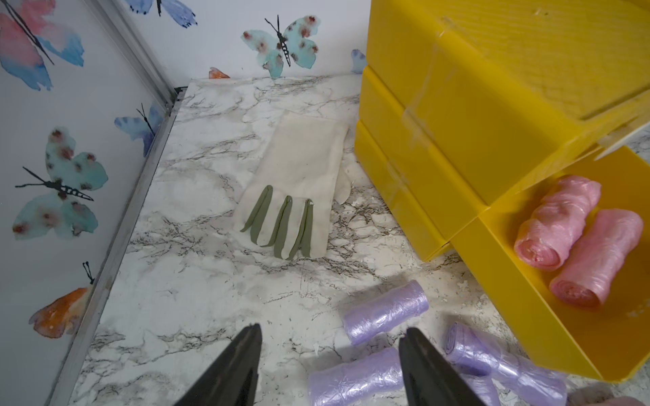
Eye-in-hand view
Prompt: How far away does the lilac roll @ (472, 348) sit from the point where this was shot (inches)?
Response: 9.6 inches

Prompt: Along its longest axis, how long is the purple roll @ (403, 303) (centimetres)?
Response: 10.2 centimetres

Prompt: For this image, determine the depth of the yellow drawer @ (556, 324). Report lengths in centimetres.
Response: 16.9 centimetres

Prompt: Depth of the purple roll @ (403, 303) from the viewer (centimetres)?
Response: 26.6 centimetres

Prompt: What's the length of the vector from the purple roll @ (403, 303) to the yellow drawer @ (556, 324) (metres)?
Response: 0.129 metres

